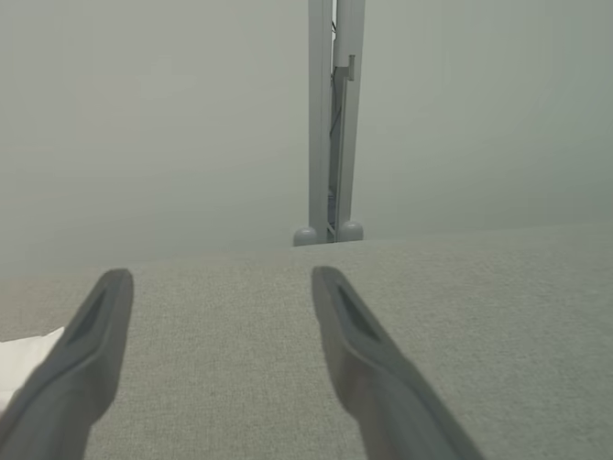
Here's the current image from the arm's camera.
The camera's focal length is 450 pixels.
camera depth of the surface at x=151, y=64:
576 millimetres
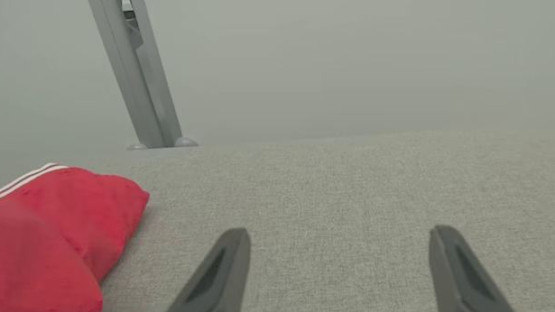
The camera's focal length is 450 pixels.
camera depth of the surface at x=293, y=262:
259 millimetres
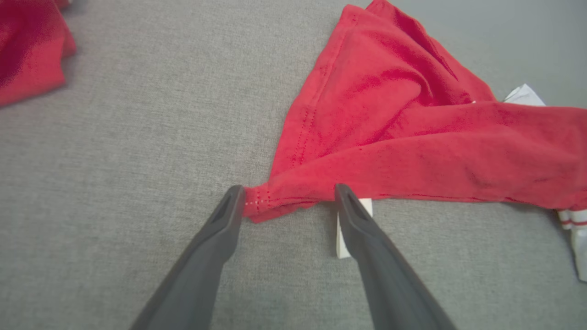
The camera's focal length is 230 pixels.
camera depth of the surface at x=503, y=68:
299 millimetres
